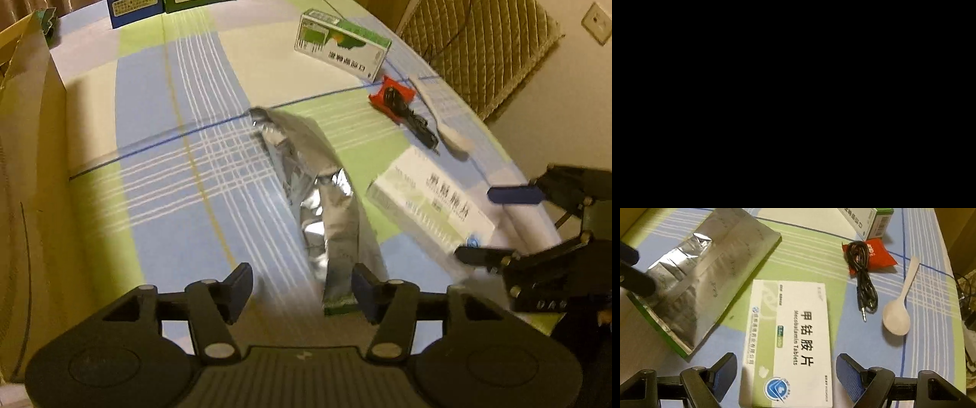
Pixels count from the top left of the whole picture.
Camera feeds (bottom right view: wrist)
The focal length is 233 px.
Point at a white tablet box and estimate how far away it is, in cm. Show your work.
Pixel: (790, 341)
Edges: (744, 344), (830, 349)
Span in the image = √((830 - 744)² + (349 - 344)²) = 86 px
Physical span ≈ 7.2 cm
Depth = focal length · physical span / span in the image = 233 · 7.2 / 86 = 19.5 cm
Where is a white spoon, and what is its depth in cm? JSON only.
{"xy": [898, 311], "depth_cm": 23.5}
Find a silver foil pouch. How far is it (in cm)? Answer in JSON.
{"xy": [706, 270], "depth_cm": 21.4}
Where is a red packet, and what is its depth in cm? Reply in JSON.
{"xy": [878, 253], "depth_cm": 27.1}
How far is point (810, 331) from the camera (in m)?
0.20
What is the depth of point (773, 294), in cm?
21.9
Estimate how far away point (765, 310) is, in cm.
20.9
